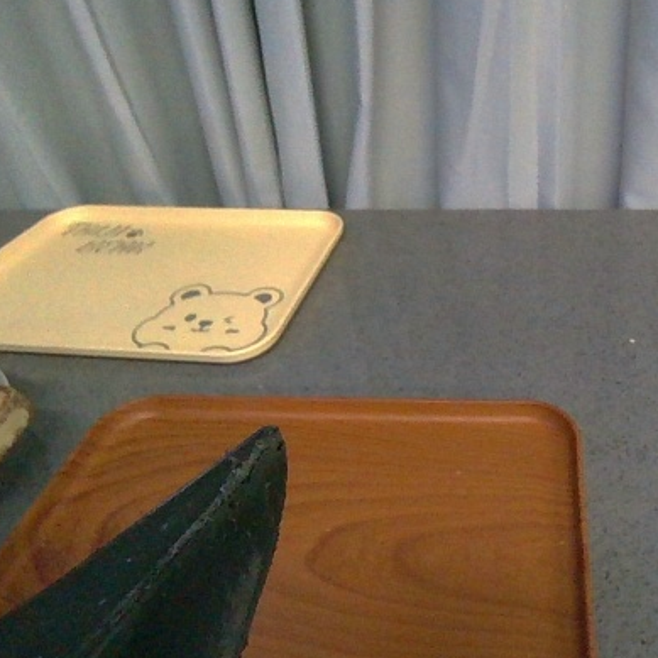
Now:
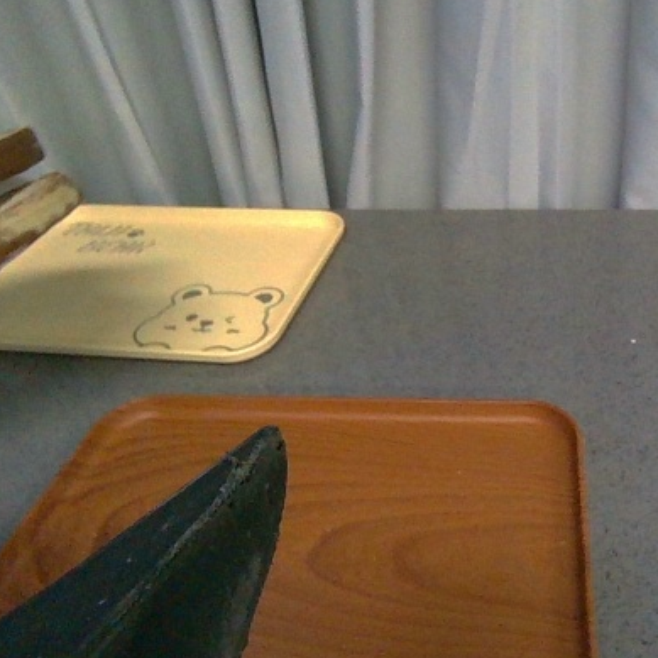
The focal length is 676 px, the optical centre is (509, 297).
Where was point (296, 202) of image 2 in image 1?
[295, 202]
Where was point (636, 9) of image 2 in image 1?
[635, 9]
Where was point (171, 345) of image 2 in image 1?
[170, 346]
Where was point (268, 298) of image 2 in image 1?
[267, 298]
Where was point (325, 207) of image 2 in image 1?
[324, 207]
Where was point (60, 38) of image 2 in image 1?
[59, 39]
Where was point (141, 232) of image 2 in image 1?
[140, 232]
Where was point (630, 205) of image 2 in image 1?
[628, 205]
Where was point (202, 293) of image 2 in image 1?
[201, 293]
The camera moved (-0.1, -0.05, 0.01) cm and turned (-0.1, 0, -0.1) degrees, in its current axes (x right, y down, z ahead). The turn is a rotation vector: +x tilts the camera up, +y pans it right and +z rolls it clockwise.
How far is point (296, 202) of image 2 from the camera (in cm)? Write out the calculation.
In image 1: (295, 202)
Lens distortion: small
Corrected for the turn = (295, 202) rotated by (0.1, 0, 0.1) degrees = (295, 200)
Shift in y = 200 − 202 = -2 px, too small to triangulate
Depth ≈ 70.3 cm
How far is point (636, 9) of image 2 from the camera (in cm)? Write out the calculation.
In image 1: (635, 9)
Lens distortion: small
Corrected for the turn = (635, 9) rotated by (0.1, 0, 0.1) degrees = (636, 8)
Shift in y = 8 − 9 = -1 px, too small to triangulate
Depth ≈ 57.8 cm
